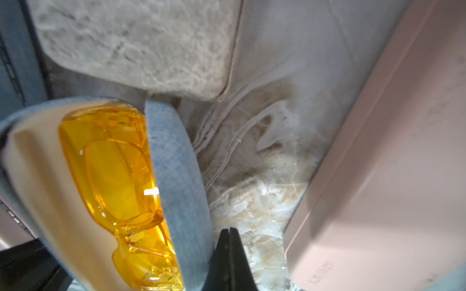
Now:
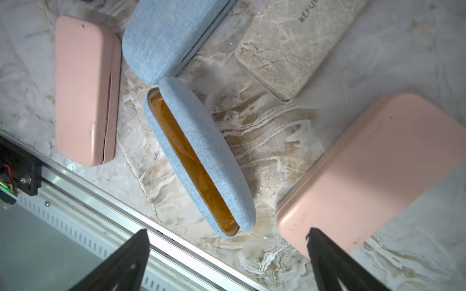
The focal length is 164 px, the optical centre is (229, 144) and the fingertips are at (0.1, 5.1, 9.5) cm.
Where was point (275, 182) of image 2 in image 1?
[267, 208]
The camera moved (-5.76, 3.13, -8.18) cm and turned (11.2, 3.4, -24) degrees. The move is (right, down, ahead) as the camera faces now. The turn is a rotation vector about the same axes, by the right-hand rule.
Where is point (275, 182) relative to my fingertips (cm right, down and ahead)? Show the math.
In image 1: (267, 208)
Lens distortion: small
With the camera's turn undone = (267, 208) rotated by (-11.2, -3.4, 24) degrees = (221, 256)
Disparity in y = 256 - 182 = 74 px
Pixels from centre = 256 - 144 = 112 px
Depth = (focal length * move down - pixels from centre * move ahead) / disparity = (164 * 3.13 - 112 * (-8.18)) / 74 = (513.32 - (-916.16)) / 74 = 1429.48 / 74 = 19.3 cm
Right of the camera: about 5.4 cm
Down from the camera: about 4.2 cm
Offset = (right, down, depth) - fingertips = (5.4, 4.2, 19.3) - (0.1, 5.1, 9.5) = (5.3, -0.9, 9.8) cm
Is that point where the fingertips would close? no
